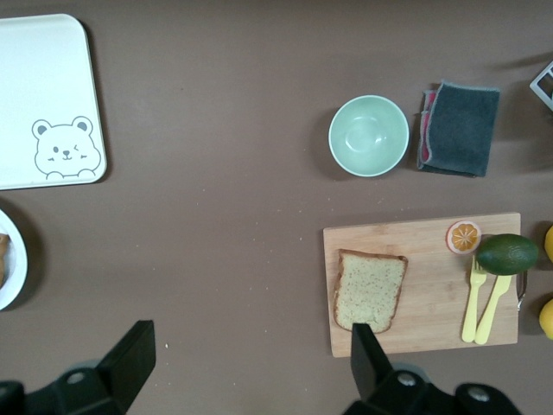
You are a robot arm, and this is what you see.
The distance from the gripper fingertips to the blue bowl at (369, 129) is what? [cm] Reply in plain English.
Close to 44.5 cm.

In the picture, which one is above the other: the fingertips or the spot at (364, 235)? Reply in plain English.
The spot at (364, 235) appears above the fingertips in the picture.

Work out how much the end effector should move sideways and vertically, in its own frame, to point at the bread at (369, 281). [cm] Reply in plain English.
Move the gripper 16.6 cm right and 10.6 cm down.

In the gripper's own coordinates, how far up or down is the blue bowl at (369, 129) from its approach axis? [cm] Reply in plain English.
Move the gripper 14.3 cm up.

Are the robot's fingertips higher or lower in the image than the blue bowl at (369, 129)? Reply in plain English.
In the image, the robot's fingertips appear lower than the blue bowl at (369, 129).

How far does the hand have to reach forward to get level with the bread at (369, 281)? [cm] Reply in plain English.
Approximately 38.3 cm.

